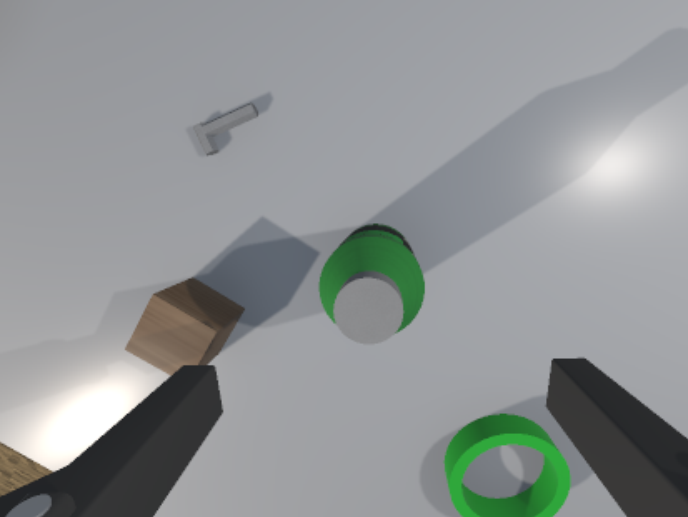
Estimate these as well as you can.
Question: Out of the bottle located at (372, 294) and pixel (502, 351), which one is the farther away?
Answer: That's pixel (502, 351).

Question: Camera distance of pixel (199, 466)?
Answer: It's roughly 0.310 m from the lens.

Question: If you stretched a string from the block located at (184, 326) straight to the hex key located at (224, 125), how long would it be?
Answer: roughly 0.137 m

Question: Quick one: depth of the hex key located at (224, 125)?
Answer: Depth: 0.245 m.

Question: closer to camera: pixel (490, 507) or the block located at (184, 326)?
Answer: The nearer one is the block located at (184, 326).

Question: From the camera's point of view, is pixel (270, 134) more than 0.6 m away? Write 1 for yes and 0 for no.
Answer: 0

Question: Nearer to camera: pixel (37, 239), or pixel (174, 37)?
Answer: Pixel (174, 37) is nearer.

